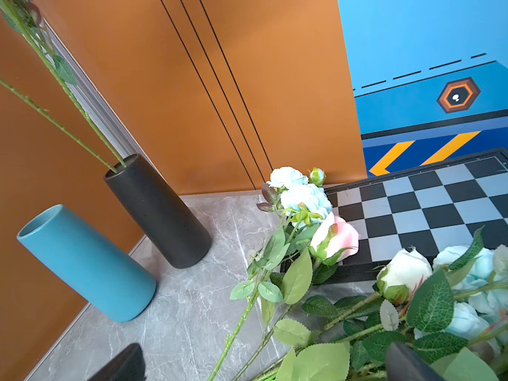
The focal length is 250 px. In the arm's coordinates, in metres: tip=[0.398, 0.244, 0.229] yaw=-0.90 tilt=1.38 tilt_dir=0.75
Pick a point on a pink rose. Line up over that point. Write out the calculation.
Pink rose: pixel (336, 236)
Spot straight below the gripper: below the picture
Offset right in the picture ≈ 0.036 m
Offset up in the picture ≈ 0.177 m
Picture right, in the arm's axes = (cos(yaw), sin(yaw)) = (cos(-0.90), sin(-0.90)) = (0.622, -0.783)
Picture up, in the arm's axes = (-sin(yaw), cos(yaw)) = (0.783, 0.622)
Move = offset right * picture right + offset up * picture up = 0.036 * (0.622, -0.783) + 0.177 * (0.783, 0.622) = (0.161, 0.082) m
New position = tip + move = (0.398, 0.244) + (0.161, 0.082) = (0.559, 0.326) m
Distance to move = sqrt(0.161^2 + 0.082^2) = 0.181 m
Lined up already (within 0.02 m)? 0.181 >= 0.02, so no
